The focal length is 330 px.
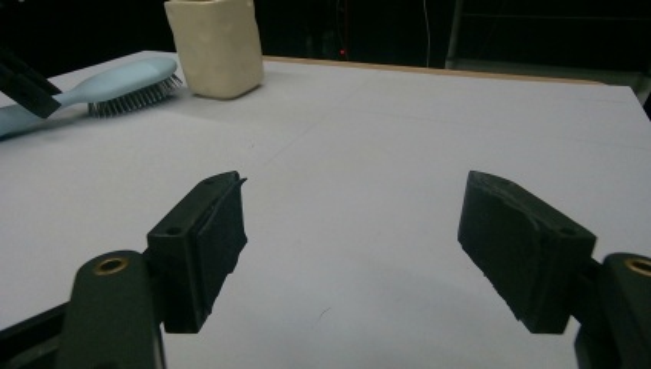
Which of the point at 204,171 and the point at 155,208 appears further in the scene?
the point at 204,171

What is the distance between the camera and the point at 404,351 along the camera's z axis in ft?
0.459

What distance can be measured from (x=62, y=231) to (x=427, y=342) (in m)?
0.231

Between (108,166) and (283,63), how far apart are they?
33.4 cm

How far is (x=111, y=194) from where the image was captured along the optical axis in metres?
0.249

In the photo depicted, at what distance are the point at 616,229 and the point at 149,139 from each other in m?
0.372

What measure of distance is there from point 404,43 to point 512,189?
165.0cm

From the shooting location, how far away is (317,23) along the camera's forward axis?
180.0 centimetres

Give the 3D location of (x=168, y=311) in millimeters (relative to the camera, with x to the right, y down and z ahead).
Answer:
(-33, 27, 70)

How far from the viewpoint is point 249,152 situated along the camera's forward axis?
0.291 metres

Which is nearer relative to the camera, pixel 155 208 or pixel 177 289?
pixel 177 289

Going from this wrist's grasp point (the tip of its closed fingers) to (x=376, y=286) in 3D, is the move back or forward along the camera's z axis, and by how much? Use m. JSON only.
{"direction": "forward", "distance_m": 0.055}

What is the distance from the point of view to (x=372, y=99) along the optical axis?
0.381m

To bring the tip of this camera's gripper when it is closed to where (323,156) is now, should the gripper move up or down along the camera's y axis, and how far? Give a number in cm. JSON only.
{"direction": "up", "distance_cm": 3.0}

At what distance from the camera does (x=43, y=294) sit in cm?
17.5

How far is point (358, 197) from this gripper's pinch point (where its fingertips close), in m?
0.117

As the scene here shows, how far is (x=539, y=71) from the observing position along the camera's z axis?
55.65 inches

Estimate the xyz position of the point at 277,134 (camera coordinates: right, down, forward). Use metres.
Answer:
(-0.045, -0.047, 0.319)

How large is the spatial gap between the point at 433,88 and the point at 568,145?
0.169 metres

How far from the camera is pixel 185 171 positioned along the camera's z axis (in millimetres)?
270

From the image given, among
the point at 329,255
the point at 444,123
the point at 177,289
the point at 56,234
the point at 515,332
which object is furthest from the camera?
the point at 444,123

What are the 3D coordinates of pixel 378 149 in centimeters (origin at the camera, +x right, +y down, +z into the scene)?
(4.5, -2.9, 28.3)

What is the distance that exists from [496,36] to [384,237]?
5.145 feet

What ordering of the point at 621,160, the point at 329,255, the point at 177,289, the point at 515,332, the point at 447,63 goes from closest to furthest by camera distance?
the point at 177,289, the point at 515,332, the point at 329,255, the point at 621,160, the point at 447,63

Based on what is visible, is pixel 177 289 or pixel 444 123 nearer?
pixel 177 289

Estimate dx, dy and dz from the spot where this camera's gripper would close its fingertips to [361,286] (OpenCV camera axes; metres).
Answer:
(0.010, 0.045, 0.056)

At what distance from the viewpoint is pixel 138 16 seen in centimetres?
120.3
